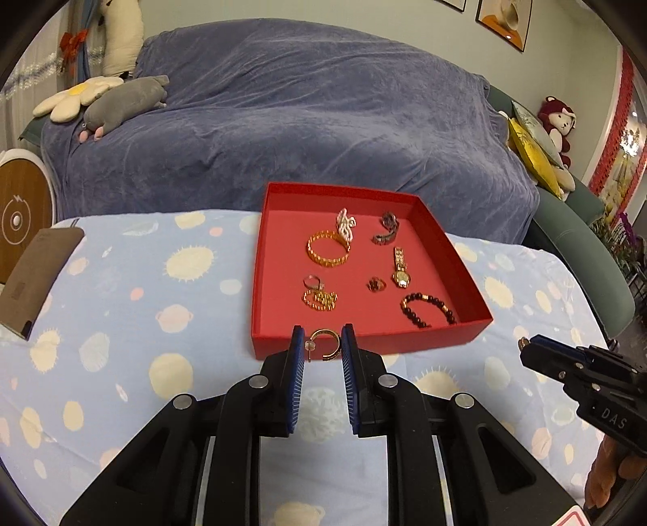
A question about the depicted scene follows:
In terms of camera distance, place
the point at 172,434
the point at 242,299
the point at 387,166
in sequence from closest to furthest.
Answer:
1. the point at 172,434
2. the point at 242,299
3. the point at 387,166

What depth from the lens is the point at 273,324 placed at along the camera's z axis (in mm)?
241

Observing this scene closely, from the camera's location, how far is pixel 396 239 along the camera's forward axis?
367 mm

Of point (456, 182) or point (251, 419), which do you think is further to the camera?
point (456, 182)

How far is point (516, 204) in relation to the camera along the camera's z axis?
33.41 inches

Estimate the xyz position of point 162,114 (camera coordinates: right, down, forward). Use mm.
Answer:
(-642, -623, 688)

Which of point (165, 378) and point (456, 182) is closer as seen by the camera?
point (165, 378)

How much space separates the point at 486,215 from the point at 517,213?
0.218 metres

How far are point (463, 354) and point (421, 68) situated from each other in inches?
55.53

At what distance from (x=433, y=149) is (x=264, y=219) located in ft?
2.618

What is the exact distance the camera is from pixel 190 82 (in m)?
0.822

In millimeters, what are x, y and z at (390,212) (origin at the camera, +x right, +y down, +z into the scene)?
(101, -92, 371)

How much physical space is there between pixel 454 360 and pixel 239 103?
3.597 feet

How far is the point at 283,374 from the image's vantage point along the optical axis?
0.085m

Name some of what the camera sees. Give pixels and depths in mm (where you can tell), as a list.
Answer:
- gold hoop earring (325, 344)
- gold chain bracelet (327, 252)
- brown card (36, 275)
- dark bead bracelet (428, 310)
- red tray (363, 338): 197 mm
- gold watch (401, 269): 316 mm

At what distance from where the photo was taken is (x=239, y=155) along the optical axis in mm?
659

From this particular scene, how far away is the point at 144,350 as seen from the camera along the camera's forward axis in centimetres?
18.9

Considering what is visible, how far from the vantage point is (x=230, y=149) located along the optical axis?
2.117 ft
